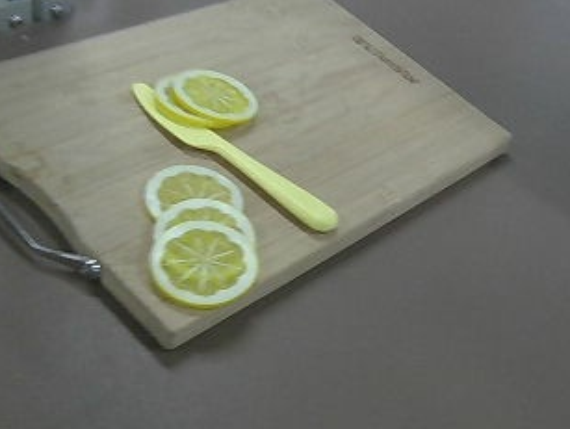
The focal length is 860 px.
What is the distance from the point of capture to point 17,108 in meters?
0.562

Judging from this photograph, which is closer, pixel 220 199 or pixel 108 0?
pixel 220 199

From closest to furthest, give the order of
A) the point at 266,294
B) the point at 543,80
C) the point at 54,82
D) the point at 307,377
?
the point at 307,377 < the point at 266,294 < the point at 54,82 < the point at 543,80

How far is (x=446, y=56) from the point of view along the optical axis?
74.8cm

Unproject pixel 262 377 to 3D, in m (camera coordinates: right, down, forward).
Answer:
(-0.012, 0.088, 0.469)

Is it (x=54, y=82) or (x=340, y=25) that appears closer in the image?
(x=54, y=82)

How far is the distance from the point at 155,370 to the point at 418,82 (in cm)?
33.4

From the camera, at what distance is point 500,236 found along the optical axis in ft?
1.941

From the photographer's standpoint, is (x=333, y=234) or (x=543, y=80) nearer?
(x=333, y=234)

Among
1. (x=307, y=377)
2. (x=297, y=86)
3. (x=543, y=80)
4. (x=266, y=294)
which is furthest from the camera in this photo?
(x=543, y=80)

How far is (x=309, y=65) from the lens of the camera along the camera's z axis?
66.3 centimetres

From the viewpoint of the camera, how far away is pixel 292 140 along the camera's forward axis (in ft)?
1.947

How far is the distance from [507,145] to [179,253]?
1.005 ft

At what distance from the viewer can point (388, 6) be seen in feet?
2.590

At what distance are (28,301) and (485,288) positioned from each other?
0.274m

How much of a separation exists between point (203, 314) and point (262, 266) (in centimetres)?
5.1

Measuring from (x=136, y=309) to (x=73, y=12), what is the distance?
11.25 inches

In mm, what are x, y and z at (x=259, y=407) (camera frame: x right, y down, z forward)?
(-13, 101, 454)

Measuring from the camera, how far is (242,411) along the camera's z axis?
17.78 inches

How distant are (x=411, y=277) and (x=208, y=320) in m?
0.140

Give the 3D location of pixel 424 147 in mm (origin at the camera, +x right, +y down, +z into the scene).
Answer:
(100, -48, 618)

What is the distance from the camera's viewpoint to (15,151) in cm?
53.4

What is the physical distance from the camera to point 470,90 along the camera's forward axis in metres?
0.717
